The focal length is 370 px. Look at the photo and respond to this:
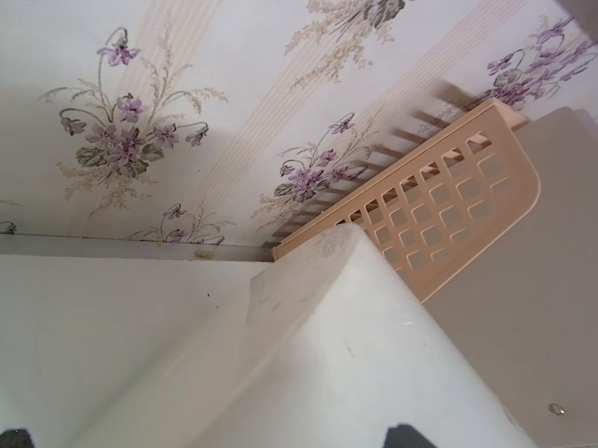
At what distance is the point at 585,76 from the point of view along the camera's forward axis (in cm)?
43.9

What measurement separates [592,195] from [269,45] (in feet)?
0.918

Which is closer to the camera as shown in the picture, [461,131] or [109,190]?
[109,190]

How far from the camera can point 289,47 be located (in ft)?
0.867

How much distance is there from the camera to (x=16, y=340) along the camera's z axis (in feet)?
0.817

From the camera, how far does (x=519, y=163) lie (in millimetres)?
324

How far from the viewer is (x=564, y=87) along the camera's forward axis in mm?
442

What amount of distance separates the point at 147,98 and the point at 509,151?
275mm

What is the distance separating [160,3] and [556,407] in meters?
0.411

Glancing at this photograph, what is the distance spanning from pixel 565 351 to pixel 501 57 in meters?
0.231

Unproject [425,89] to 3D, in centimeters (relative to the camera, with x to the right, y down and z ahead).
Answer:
(10.4, -11.0, 36.2)

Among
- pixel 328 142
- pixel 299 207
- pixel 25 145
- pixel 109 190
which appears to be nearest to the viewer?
pixel 25 145

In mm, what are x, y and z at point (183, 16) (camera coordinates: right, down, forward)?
(-69, -115, 212)

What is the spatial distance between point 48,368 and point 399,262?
0.325 m

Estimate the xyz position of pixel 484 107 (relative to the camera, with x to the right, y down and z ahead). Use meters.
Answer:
(0.140, -0.086, 0.341)

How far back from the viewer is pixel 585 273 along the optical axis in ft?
1.157

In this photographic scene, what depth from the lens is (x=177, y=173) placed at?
32.7cm

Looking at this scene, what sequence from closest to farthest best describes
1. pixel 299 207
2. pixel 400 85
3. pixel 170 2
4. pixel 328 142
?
1. pixel 170 2
2. pixel 400 85
3. pixel 328 142
4. pixel 299 207

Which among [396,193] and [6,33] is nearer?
[6,33]

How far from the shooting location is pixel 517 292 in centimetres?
37.3

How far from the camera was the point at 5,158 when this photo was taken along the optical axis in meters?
0.232

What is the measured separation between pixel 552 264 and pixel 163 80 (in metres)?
0.342

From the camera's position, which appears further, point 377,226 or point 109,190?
point 377,226
